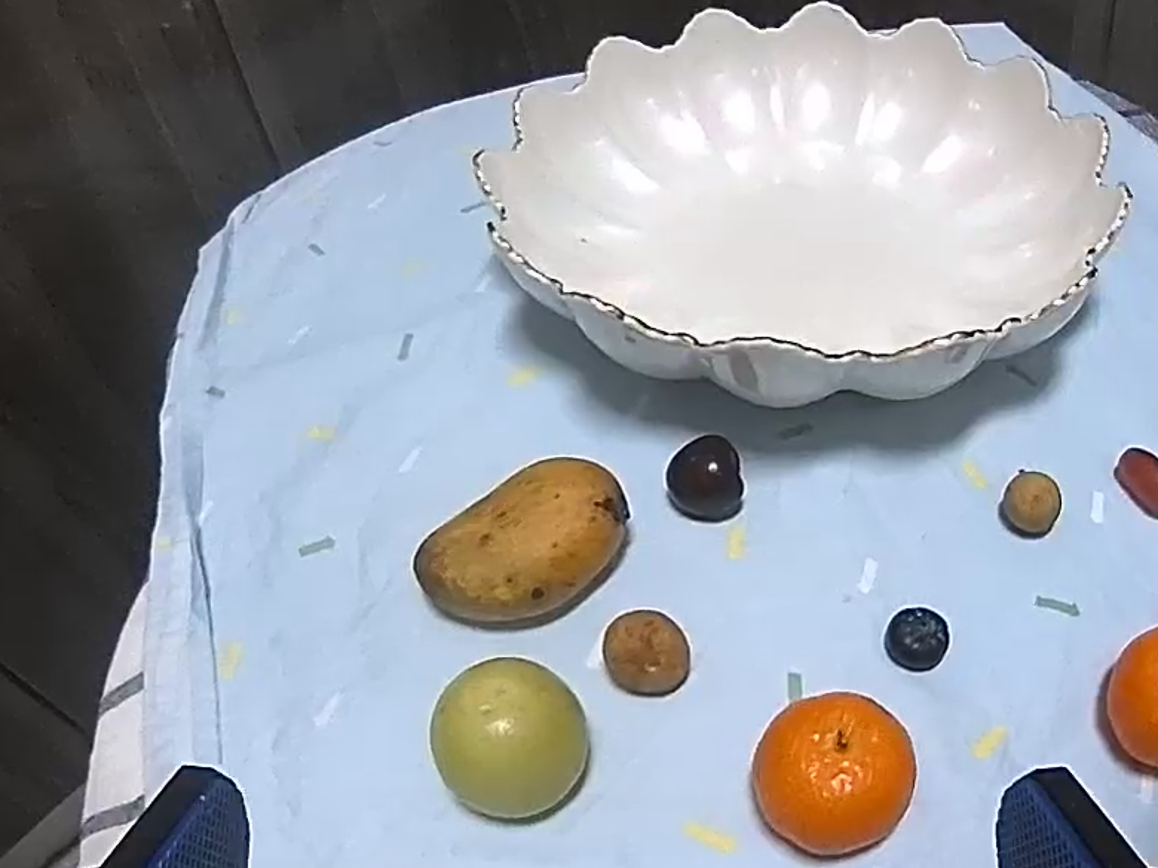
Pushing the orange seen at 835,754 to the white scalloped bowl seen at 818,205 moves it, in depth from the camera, farther
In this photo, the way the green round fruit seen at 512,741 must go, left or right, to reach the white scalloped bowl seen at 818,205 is right.
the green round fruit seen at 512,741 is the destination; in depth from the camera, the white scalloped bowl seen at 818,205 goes closer
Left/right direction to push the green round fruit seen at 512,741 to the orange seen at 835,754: right.
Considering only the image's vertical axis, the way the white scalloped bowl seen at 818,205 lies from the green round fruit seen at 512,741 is up.
